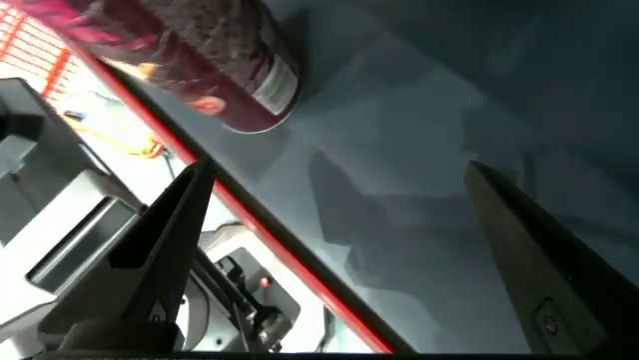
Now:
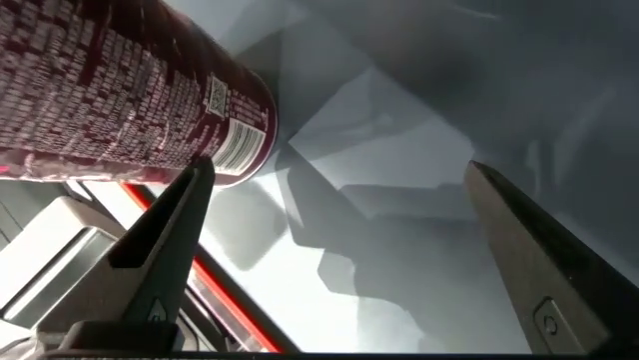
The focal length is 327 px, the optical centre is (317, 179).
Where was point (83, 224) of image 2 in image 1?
[105, 193]
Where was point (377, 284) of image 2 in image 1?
[360, 179]
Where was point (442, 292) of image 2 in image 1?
[413, 179]
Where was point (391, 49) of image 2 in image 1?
out of view
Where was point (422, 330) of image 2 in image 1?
[399, 212]
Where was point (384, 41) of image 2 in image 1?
out of view
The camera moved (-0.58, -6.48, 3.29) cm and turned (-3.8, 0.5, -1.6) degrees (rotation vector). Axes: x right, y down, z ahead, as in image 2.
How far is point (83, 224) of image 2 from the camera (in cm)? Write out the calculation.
Match in image 1: (105, 193)
Lens distortion: small
Corrected for the turn = (105, 193) rotated by (3.8, -0.5, 1.6) degrees = (101, 165)
Parallax in y = 165 - 224 = -59 px
Pixels from centre = 165 - 179 = -14 px
Depth = (focal length × move down - pixels from centre × move ahead) / parallax = (327 × (-6.48) - (-14) × 3.29) / (-59) = (-2118.96 - (-46.06)) / (-59) = -2072.9 / (-59) = 35.1 cm
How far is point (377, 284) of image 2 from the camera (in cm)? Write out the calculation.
Match in image 1: (360, 179)
Lens distortion: small
Corrected for the turn = (360, 179) rotated by (3.8, -0.5, 1.6) degrees = (357, 158)
Parallax in y = 158 - 284 = -126 px
Pixels from centre = 158 - 179 = -21 px
Depth = (focal length × move down - pixels from centre × move ahead) / parallax = (327 × (-6.48) - (-21) × 3.29) / (-126) = (-2118.96 - (-69.09)) / (-126) = -2049.87 / (-126) = 16.3 cm
